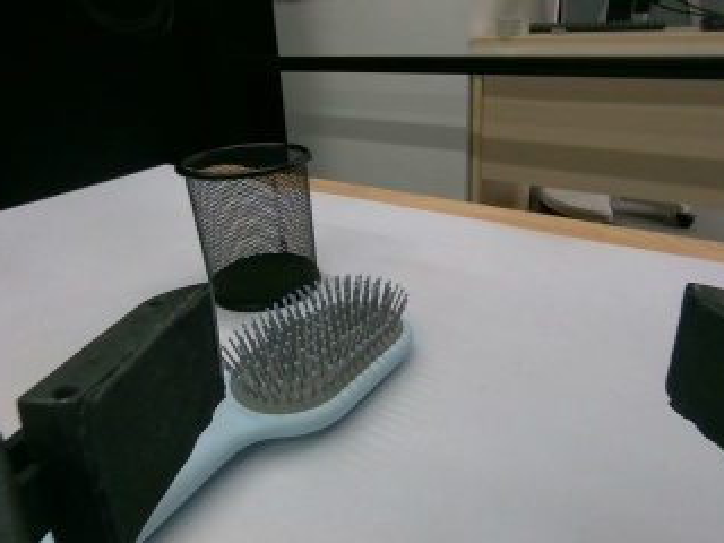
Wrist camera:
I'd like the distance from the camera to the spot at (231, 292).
Seen from the camera, the spot at (231, 292) lies at a depth of 342 mm.
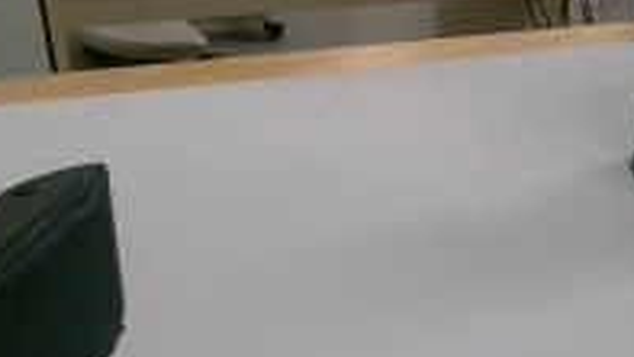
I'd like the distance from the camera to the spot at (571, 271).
Seen from the camera, the spot at (571, 271) lies at a depth of 286 mm.
